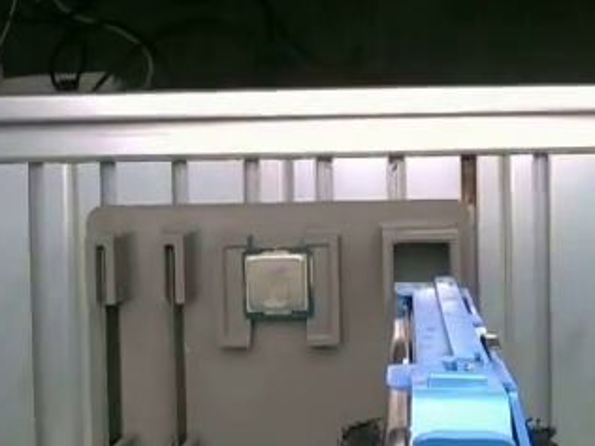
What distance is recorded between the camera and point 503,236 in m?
0.402

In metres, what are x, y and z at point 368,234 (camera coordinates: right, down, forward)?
(0.038, 0.006, 0.402)

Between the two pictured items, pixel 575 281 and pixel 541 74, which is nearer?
pixel 575 281

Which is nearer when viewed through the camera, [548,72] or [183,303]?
[183,303]

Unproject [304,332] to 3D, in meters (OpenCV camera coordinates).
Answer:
(0.004, 0.058, 0.410)

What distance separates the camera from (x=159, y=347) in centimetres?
41.9

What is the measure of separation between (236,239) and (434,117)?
125 mm

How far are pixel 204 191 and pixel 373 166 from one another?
0.094 metres

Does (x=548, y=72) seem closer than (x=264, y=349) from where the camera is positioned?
No

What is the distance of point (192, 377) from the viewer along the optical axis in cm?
42.0

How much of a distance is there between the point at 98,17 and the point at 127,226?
97.9cm

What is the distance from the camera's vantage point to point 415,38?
4.012ft

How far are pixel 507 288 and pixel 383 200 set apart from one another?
0.085m

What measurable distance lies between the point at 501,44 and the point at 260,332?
93.9 cm

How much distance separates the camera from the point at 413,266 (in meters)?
0.399

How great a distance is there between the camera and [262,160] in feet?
1.360

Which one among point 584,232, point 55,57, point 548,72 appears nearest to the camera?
point 584,232

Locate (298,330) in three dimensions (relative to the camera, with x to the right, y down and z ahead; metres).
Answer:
(0.001, 0.057, 0.410)

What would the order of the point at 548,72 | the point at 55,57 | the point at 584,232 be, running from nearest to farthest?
the point at 584,232 < the point at 548,72 < the point at 55,57

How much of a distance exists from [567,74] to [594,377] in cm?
90.8

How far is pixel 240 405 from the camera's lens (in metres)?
0.418

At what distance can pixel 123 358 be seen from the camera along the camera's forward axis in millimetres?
422

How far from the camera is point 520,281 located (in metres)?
0.402
